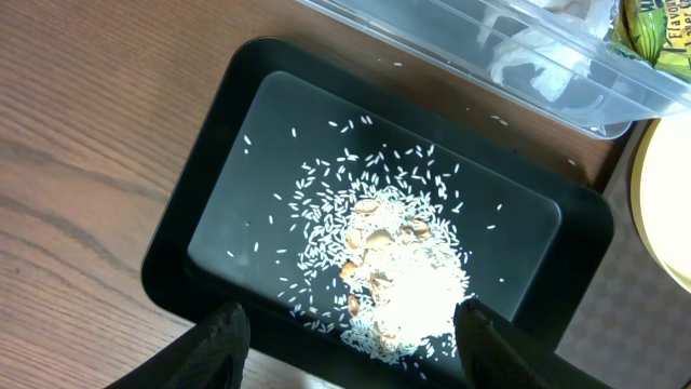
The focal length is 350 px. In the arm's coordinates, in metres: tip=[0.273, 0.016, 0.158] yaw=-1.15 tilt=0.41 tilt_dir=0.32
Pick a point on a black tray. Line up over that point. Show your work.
Black tray: pixel (286, 91)
Where the gripper would land: (336, 231)
Offset right in the image ≈ -0.038 m
Offset up in the image ≈ 0.101 m
Image right, in the arm's axes = (cos(yaw), sin(yaw)) = (cos(-1.15), sin(-1.15)) = (0.408, -0.913)
Image up, in the arm's axes = (-sin(yaw), cos(yaw)) = (0.913, 0.408)
Move = offset right · image right + offset up · image up = -0.038 · (0.408, -0.913) + 0.101 · (0.913, 0.408) = (0.077, 0.076) m
Target = tip + move = (0.273, 0.016) + (0.077, 0.076) = (0.350, 0.092) m
Distance to move = √(0.077² + 0.076²) = 0.108 m
Already lined up (within 0.02 m)? 0.108 ≥ 0.02, so no
